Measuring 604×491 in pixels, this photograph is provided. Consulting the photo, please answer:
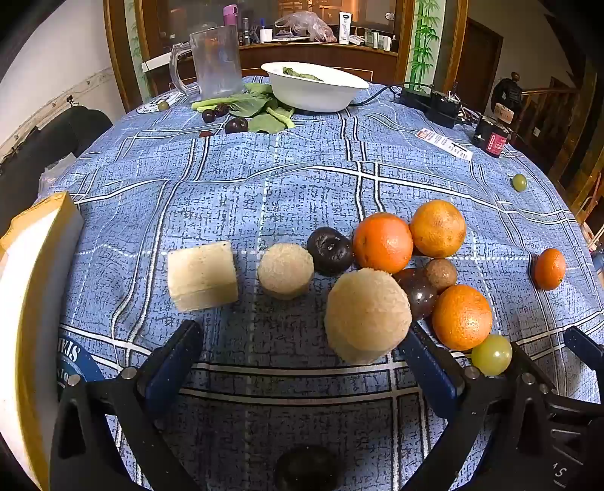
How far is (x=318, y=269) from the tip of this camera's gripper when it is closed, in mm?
29

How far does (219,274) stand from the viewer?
9.8 cm

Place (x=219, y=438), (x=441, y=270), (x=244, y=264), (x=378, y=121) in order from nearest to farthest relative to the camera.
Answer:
(x=219, y=438) < (x=441, y=270) < (x=244, y=264) < (x=378, y=121)

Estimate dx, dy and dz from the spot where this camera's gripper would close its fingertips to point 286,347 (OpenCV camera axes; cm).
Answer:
(-0.7, 1.0, -2.4)

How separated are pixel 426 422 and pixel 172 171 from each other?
0.274 meters

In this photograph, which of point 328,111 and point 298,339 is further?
point 328,111

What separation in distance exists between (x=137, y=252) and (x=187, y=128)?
21.8 cm

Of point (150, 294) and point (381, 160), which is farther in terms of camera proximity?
point (381, 160)

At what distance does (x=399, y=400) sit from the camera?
0.088m

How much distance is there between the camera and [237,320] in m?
0.113

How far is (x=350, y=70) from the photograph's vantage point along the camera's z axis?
726mm

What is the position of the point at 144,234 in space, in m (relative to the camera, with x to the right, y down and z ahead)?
(-0.116, -0.015, 0.143)

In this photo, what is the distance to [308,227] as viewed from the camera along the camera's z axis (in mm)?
150

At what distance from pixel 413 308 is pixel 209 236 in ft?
0.419

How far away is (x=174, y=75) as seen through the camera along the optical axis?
0.849 ft

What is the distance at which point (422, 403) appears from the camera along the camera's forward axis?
86 mm

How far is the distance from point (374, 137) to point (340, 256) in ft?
0.627

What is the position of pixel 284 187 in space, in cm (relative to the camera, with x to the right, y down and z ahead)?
(-1.1, -4.6, 15.3)

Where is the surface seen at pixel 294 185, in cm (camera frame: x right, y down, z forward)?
(-0.4, -4.7, 15.5)

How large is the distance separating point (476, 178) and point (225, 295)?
28.0cm

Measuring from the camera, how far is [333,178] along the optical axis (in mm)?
161

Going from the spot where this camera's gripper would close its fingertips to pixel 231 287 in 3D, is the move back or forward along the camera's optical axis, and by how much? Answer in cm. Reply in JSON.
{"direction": "back", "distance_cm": 3.1}

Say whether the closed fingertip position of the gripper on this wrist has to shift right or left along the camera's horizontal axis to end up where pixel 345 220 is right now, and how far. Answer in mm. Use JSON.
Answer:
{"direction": "right", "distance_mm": 30}

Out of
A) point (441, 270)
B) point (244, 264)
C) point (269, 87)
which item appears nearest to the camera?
point (441, 270)

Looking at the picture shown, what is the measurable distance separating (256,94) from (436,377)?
391 millimetres

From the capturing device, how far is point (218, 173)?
18.7 cm

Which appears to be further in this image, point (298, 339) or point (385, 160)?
point (385, 160)
